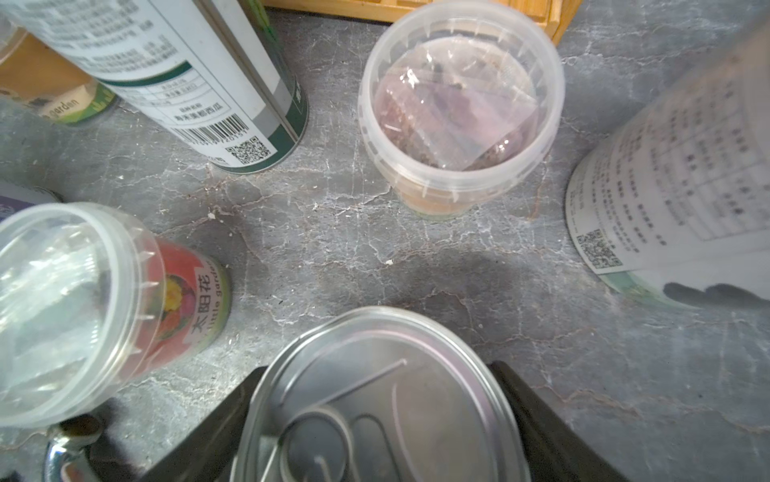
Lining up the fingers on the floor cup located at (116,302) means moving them 86 mm to the left and 30 mm up.
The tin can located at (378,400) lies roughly 20 mm from the fingertips.
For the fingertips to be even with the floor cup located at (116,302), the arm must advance 5 mm.
